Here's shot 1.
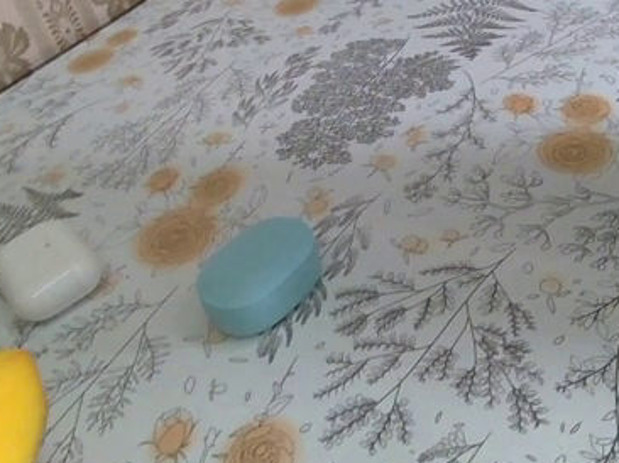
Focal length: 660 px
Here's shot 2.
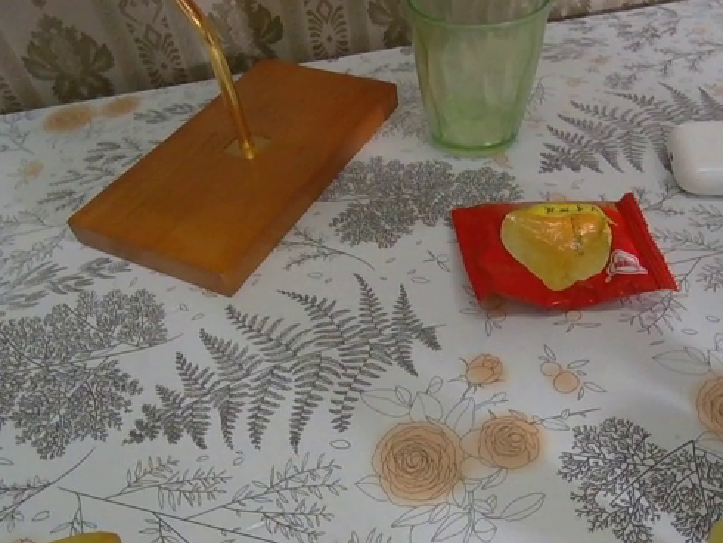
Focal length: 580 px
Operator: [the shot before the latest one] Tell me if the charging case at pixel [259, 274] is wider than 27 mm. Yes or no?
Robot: Yes
